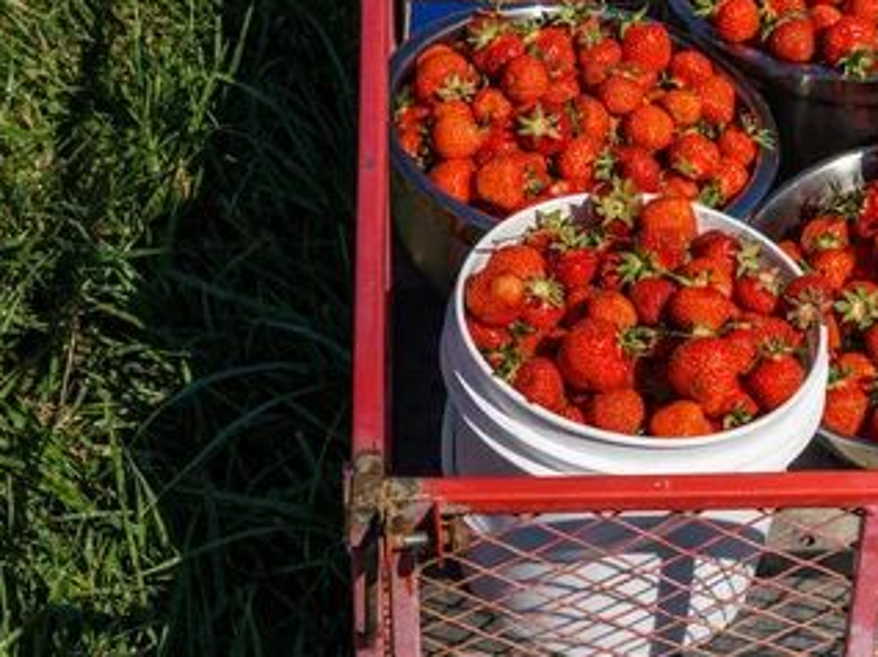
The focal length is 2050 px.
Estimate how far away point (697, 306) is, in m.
2.67
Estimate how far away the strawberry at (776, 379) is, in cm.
260.5
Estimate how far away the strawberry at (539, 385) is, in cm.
262.1
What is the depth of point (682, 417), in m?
2.57
